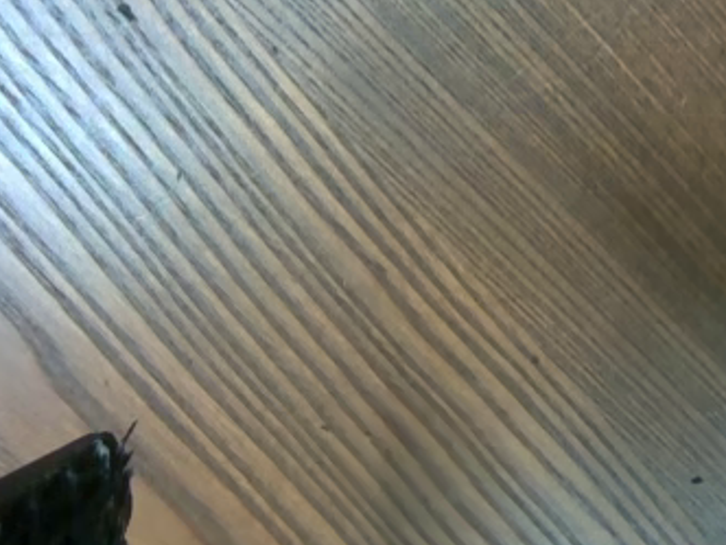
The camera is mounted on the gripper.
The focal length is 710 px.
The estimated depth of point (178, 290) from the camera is 21.2 cm.
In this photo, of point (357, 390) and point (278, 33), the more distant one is point (357, 390).
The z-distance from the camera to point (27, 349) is 23.1 cm.
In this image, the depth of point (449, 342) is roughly 19.8 cm.
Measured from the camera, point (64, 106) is 20.1 cm away.
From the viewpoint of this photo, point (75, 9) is 19.1 cm away.
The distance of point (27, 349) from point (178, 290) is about 5.4 cm.
